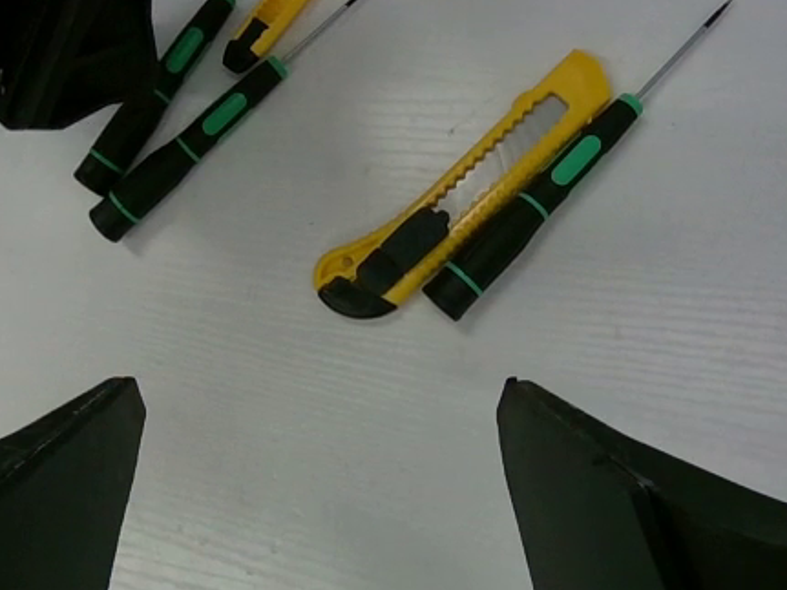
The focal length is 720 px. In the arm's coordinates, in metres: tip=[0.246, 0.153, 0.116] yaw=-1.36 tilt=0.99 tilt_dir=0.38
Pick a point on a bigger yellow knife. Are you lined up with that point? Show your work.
Bigger yellow knife: pixel (459, 189)
Where the gripper would land if lowered straight down: (404, 388)
Error right in the image ≈ 0.021 m
Error up in the image ≈ 0.071 m
Image right, in the arm's axes = (cos(yaw), sin(yaw)) = (cos(-1.36), sin(-1.36)) = (0.209, -0.978)
Image up, in the arm's axes = (-sin(yaw), cos(yaw)) = (0.978, 0.209)
Move = error right × image right + error up × image up = 0.021 × (0.209, -0.978) + 0.071 × (0.978, 0.209) = (0.074, -0.006) m
New position = tip + move = (0.246, 0.153) + (0.074, -0.006) = (0.320, 0.147) m
Length of the move = √(0.074² + (-0.006)²) = 0.074 m
Lined up (within 0.02 m)? 0.074 ≥ 0.02, so no
